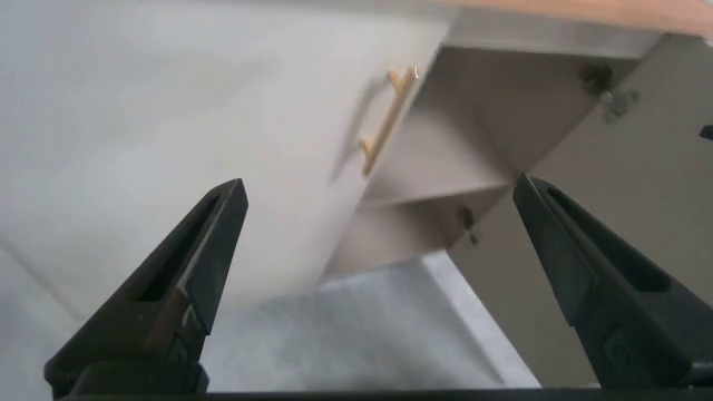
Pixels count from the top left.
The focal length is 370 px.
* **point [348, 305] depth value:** 90.1 cm
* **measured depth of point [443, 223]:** 92.5 cm
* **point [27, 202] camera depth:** 28.0 cm
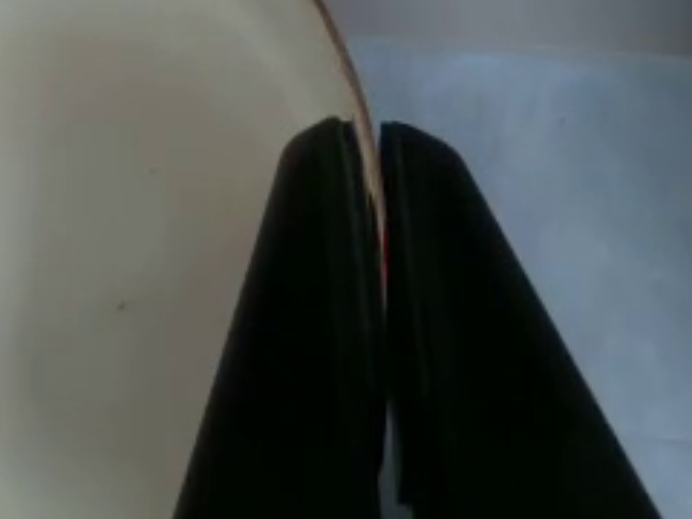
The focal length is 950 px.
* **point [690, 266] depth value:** 67.6 cm
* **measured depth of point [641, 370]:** 68.3 cm
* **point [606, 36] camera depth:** 56.4 cm
